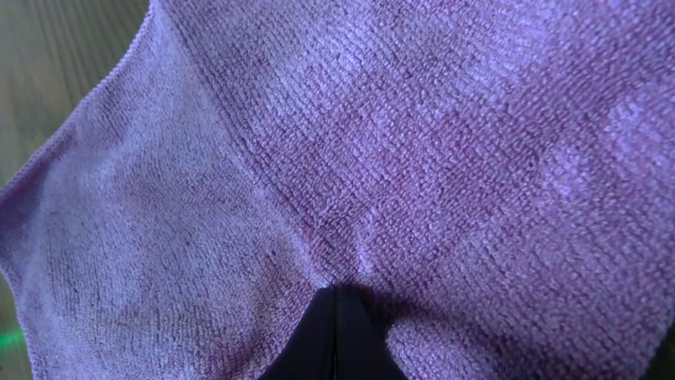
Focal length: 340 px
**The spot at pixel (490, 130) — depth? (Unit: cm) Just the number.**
8.2

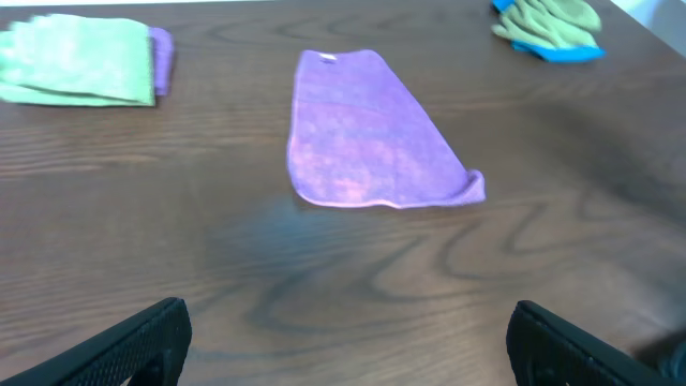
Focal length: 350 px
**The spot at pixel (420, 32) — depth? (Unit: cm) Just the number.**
66.7

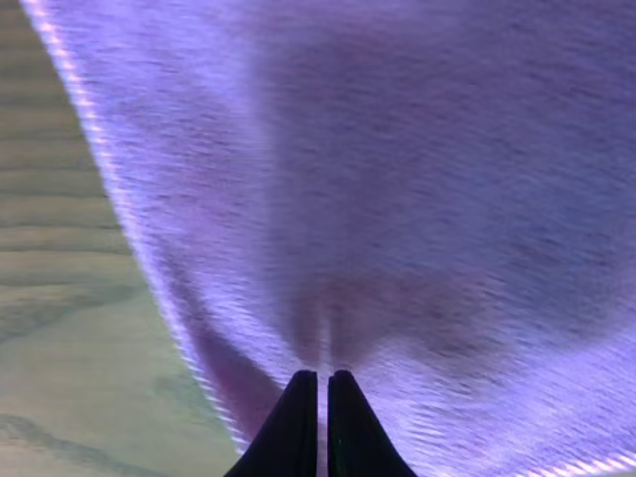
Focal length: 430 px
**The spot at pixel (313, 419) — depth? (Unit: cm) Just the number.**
7.6

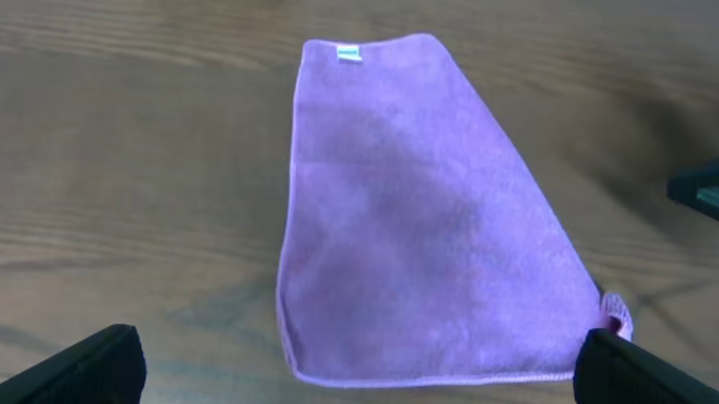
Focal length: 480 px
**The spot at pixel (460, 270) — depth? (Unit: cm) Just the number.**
36.0

